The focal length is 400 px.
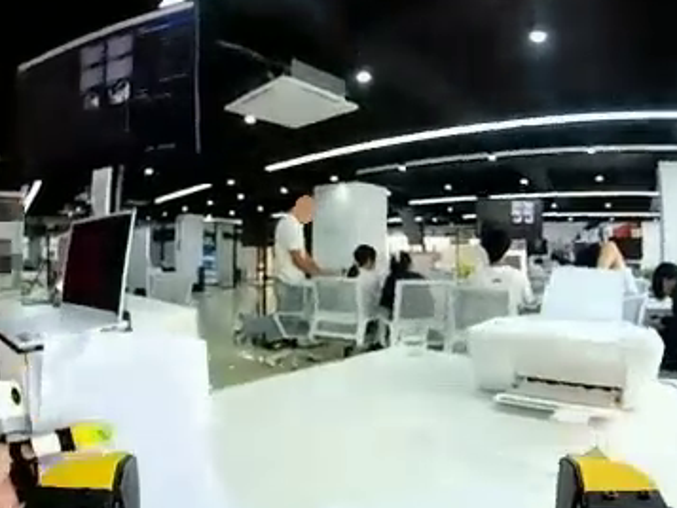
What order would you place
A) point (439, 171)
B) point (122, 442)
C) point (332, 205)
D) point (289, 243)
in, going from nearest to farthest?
point (122, 442), point (289, 243), point (439, 171), point (332, 205)

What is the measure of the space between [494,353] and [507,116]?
12.630 feet

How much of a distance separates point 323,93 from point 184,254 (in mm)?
2882

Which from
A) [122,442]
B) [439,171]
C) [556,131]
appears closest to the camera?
[122,442]

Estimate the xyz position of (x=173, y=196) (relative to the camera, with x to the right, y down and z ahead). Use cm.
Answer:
(-229.2, -82.9, 521.5)

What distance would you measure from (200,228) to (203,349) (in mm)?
4935

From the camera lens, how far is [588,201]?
488.4 centimetres

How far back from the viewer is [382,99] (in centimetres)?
387.0

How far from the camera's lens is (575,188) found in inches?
201.36

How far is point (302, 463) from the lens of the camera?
494 mm

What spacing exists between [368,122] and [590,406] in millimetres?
4261

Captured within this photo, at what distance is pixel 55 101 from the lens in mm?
765

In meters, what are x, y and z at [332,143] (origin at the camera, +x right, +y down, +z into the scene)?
(-0.075, -1.420, 4.986)

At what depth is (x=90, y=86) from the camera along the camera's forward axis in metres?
0.75

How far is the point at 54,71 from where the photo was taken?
74.6 cm

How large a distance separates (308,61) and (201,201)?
2.76 metres

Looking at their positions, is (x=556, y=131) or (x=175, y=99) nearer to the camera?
(x=175, y=99)

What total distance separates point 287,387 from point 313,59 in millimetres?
3042

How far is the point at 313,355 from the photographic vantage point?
3875 mm

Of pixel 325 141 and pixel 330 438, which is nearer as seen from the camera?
pixel 330 438

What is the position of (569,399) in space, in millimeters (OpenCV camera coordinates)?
(450, 276, 647)

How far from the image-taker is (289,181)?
5.51 metres

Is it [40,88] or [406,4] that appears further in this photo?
[406,4]
